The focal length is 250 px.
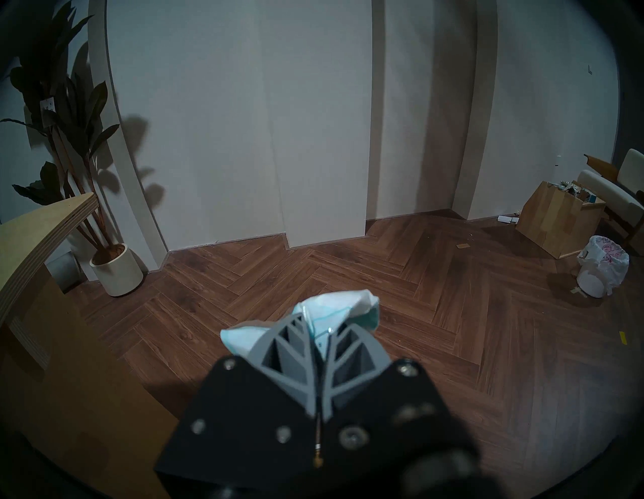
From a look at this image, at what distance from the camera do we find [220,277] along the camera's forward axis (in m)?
1.295

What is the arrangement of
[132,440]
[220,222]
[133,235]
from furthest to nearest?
[220,222] > [133,235] > [132,440]

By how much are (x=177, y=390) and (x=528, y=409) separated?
120.4 cm

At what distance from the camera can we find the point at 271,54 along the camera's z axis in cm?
95.5

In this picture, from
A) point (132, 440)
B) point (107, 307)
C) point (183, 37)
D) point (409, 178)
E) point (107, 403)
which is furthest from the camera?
point (409, 178)

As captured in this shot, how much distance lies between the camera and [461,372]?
31.35 inches

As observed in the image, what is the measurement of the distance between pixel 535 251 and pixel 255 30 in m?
1.979

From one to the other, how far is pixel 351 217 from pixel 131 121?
132.2 centimetres

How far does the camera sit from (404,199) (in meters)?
1.712

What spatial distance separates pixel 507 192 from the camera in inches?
63.72

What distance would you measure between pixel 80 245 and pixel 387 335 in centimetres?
170.6

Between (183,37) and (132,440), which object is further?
(183,37)

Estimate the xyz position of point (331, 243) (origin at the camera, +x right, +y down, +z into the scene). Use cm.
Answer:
(7.8, -4.2, 151.4)

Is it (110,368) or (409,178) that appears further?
(409,178)

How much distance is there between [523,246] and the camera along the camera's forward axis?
137.9 centimetres

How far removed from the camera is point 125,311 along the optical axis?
43.24 inches

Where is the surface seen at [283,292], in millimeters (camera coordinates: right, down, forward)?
(-168, 207, 1174)

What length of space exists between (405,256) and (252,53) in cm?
132.0

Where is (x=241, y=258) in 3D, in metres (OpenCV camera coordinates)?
(-0.451, 0.053, 1.426)

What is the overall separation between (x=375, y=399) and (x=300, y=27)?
51.84 inches

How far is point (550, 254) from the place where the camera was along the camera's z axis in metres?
1.295

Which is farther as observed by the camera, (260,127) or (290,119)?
(260,127)

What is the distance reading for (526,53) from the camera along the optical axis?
1.095 metres
